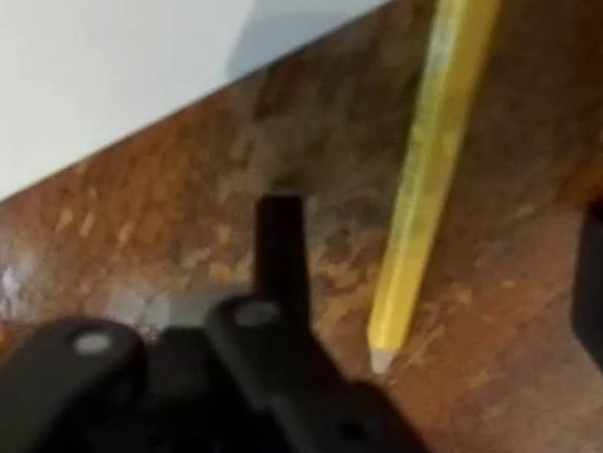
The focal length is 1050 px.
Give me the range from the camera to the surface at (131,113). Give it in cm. 14.7 cm
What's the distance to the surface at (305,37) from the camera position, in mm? 133 mm
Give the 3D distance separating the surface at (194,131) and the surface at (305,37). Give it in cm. 2.6 cm
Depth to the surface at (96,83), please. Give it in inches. 5.6 in
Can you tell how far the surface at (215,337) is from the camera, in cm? 12.3 cm
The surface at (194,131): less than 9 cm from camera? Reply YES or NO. NO
